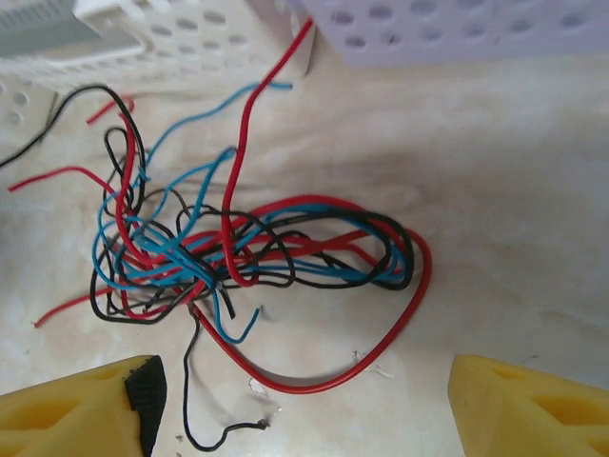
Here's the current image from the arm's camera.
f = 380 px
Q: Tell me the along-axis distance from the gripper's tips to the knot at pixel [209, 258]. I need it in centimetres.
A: 7.2 cm forward.
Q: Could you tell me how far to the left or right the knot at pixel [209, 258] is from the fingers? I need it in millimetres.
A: It comes to 41 mm left.
